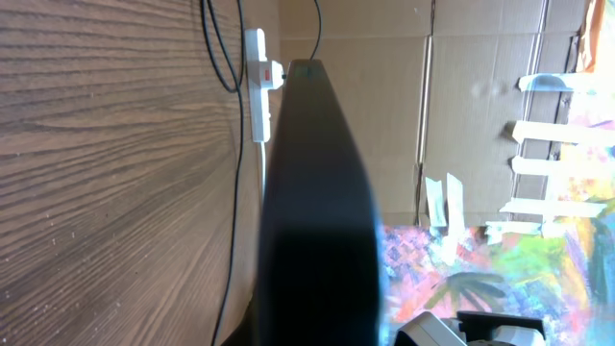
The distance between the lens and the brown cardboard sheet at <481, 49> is 89 centimetres.
